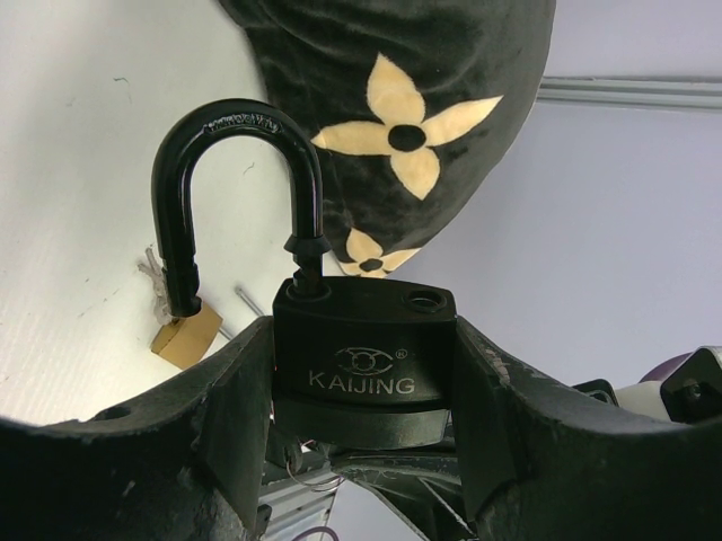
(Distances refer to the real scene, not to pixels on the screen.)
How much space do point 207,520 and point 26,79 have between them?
27.8cm

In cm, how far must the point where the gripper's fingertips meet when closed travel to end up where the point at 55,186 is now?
23.7

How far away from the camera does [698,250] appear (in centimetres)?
62.7

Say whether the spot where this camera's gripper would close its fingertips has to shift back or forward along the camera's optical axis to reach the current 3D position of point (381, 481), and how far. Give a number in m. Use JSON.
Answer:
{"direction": "forward", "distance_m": 0.042}

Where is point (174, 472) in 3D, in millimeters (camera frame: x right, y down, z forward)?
(-29, 31, 66)

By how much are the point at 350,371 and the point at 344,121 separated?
1.013ft

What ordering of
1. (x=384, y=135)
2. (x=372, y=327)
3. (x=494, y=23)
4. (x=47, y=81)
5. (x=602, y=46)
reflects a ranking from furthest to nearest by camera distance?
(x=602, y=46) > (x=384, y=135) > (x=494, y=23) > (x=47, y=81) > (x=372, y=327)

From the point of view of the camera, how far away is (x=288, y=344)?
0.419 feet

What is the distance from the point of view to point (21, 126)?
248 millimetres

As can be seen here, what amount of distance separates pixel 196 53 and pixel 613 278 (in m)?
0.626

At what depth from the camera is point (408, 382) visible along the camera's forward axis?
0.126 m

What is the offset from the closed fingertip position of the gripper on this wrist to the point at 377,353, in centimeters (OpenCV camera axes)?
(0.5, 0.4, -2.7)

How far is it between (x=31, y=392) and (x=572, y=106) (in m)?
0.823

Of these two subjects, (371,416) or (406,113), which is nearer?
(371,416)

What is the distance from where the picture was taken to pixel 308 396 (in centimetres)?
13.0

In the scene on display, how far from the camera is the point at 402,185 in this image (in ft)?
1.463

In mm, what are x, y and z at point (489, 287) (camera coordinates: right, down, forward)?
(201, 30, 732)

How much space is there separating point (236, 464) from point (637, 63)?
807 millimetres

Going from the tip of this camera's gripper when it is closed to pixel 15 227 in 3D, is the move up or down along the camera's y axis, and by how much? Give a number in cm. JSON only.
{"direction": "up", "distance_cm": 4.4}

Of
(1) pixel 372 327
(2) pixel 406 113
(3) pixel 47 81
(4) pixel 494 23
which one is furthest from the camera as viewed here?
(2) pixel 406 113

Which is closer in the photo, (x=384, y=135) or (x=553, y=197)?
(x=384, y=135)

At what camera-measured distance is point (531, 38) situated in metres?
0.382

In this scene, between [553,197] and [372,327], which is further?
[553,197]

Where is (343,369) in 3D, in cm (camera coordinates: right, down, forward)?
(-0.7, 2.8, 12.5)

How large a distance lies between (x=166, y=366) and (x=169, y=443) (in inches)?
13.73

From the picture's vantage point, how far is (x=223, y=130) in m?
0.099

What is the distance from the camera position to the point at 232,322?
1.437 ft
